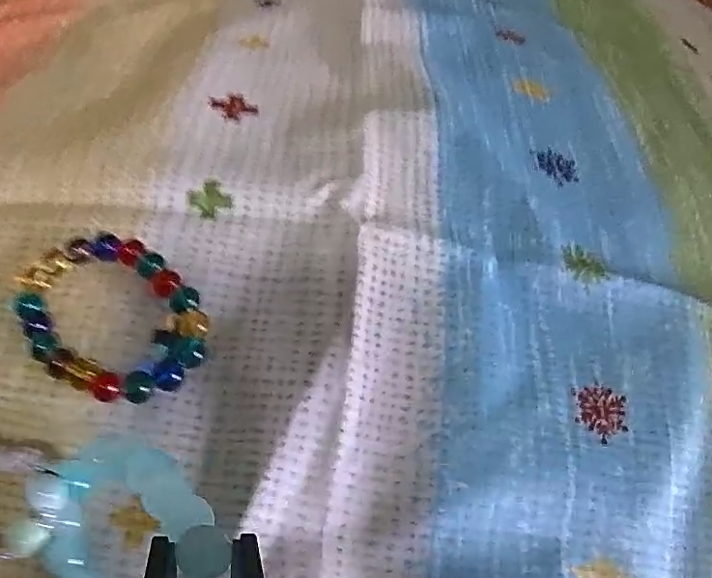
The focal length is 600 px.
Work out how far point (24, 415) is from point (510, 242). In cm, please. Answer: 18 cm
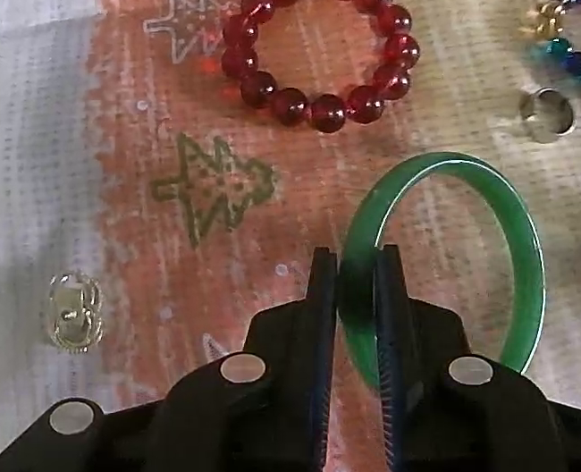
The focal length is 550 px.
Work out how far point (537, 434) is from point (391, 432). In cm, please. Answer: 2 cm
